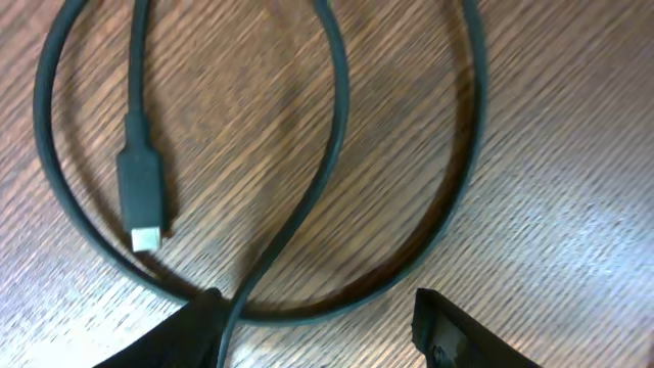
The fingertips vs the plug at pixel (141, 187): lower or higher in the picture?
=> In the picture, the fingertips appear lower than the plug at pixel (141, 187).
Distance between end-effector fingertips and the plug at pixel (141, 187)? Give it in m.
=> It's 0.065 m.
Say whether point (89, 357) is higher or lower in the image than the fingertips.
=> In the image, point (89, 357) appears lower than the fingertips.
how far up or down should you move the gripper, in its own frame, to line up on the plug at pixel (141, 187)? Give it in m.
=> It's 0.028 m up.
